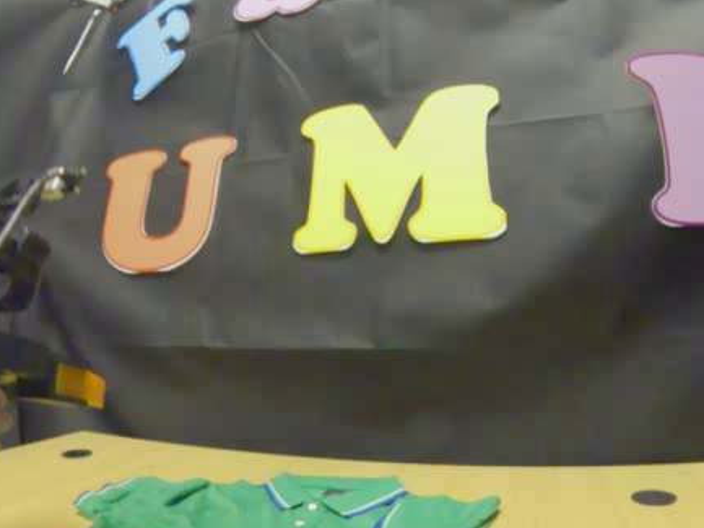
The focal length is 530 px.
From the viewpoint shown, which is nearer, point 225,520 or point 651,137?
point 225,520

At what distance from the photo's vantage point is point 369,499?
0.497 metres

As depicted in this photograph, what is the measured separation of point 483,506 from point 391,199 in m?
0.521

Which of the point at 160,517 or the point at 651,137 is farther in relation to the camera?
the point at 651,137

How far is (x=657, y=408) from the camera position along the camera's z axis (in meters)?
0.589

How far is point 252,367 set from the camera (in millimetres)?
821

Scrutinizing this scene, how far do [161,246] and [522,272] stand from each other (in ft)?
2.129

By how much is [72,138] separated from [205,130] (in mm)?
429

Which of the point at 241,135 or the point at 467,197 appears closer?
the point at 467,197

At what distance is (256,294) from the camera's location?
84.7 centimetres

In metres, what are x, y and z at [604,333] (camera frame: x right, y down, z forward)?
(0.334, 0.096, 0.628)

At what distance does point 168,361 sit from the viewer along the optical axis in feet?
2.897

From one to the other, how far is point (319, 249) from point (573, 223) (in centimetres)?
38.6

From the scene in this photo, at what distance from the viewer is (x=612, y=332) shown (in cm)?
62.4

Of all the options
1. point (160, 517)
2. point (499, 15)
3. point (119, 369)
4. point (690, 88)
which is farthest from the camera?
point (119, 369)

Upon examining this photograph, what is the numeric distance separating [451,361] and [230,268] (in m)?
0.416

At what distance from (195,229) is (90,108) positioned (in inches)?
23.52

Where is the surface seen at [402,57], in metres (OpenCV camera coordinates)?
(0.076, -0.420, 0.852)

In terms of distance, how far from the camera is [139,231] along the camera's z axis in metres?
0.975

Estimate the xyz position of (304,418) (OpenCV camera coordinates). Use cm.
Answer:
(-7.8, 27.1, 78.1)

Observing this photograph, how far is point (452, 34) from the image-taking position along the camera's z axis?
819mm

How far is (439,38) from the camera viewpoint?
82.9 centimetres

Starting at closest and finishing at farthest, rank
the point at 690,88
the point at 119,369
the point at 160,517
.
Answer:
the point at 160,517 → the point at 690,88 → the point at 119,369
